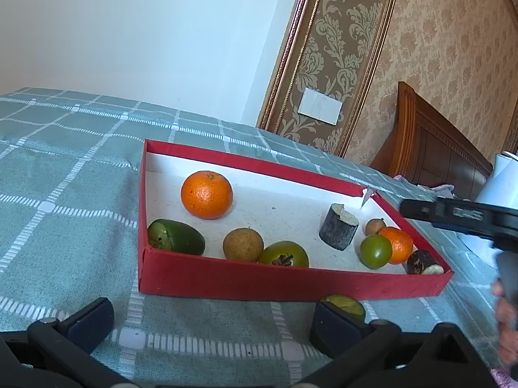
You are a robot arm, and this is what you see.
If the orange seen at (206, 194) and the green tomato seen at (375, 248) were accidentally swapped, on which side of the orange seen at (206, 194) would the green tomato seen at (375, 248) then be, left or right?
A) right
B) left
B
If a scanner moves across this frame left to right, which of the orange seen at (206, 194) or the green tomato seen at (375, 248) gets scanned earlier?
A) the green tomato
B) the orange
B
